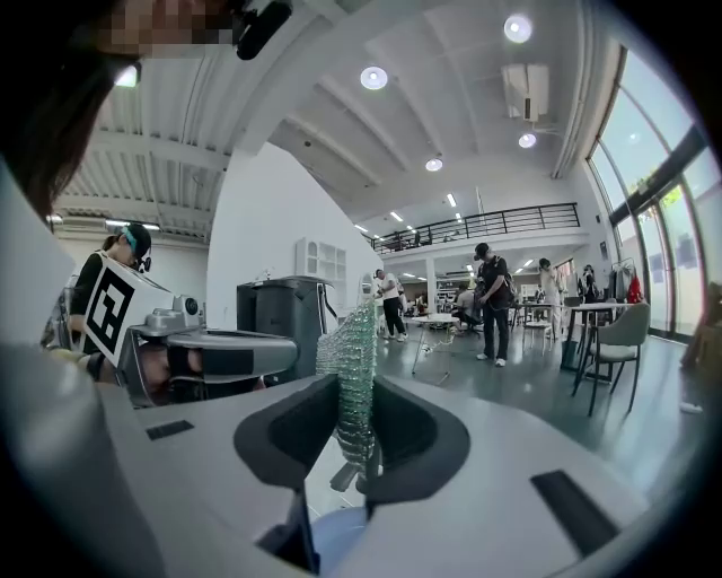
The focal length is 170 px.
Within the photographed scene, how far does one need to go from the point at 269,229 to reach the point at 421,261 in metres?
4.68

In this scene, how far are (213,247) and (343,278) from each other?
2223mm

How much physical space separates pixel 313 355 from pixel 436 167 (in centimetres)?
547.2

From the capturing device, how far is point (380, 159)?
4.98 metres

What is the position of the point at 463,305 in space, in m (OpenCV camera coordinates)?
(2.334, 0.293, 3.378)

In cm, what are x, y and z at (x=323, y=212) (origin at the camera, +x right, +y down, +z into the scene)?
(-65.2, -152.8, 306.2)

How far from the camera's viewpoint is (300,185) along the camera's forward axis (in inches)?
105.42

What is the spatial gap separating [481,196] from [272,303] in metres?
6.47

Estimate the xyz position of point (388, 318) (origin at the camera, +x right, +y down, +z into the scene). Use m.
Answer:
(0.645, 0.550, 3.411)

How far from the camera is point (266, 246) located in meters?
2.17

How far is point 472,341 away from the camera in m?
2.86

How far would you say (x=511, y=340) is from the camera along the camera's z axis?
257.3 centimetres

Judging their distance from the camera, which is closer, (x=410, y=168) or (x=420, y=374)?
(x=420, y=374)

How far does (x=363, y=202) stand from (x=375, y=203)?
52.0 cm

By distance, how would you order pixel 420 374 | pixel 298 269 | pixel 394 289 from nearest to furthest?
pixel 420 374, pixel 298 269, pixel 394 289

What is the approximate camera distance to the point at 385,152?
470.0cm

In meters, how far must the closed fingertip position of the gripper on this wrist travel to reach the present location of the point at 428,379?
1.89

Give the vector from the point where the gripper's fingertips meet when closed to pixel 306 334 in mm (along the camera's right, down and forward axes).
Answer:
(-370, 264, 1108)

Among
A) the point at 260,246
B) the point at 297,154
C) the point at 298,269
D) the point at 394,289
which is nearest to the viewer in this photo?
the point at 260,246

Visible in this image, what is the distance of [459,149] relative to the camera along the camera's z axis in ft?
13.25

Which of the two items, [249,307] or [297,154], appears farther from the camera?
[297,154]

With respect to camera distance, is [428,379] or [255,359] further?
[428,379]

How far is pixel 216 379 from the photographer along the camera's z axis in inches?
3.84

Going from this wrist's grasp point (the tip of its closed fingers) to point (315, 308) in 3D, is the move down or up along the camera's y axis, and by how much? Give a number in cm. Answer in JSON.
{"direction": "down", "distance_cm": 7.8}

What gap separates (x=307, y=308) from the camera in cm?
124.5

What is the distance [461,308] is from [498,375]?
7.110 feet

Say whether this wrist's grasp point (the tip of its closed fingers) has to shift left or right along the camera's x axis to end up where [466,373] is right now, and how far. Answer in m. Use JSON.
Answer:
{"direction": "right", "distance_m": 1.248}
